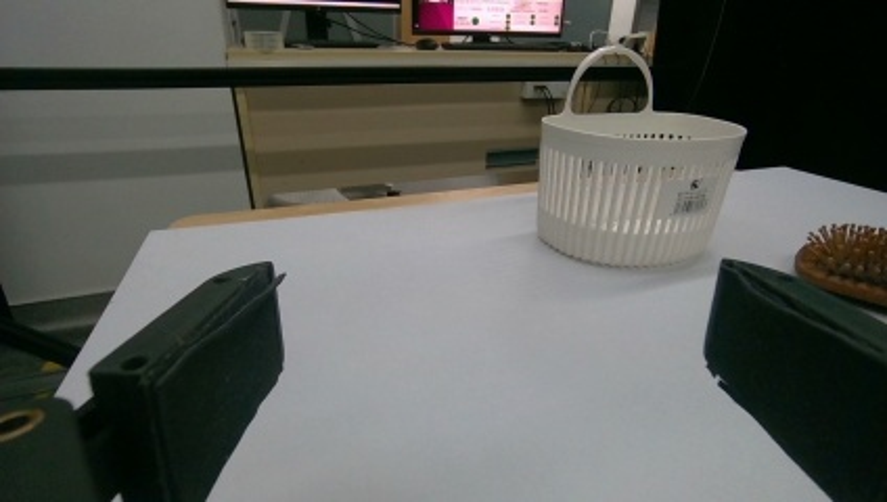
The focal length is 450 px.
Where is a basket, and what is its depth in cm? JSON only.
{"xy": [637, 189], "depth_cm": 31.7}
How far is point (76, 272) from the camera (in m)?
1.29
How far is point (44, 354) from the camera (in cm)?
100.9
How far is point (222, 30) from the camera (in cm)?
118.7
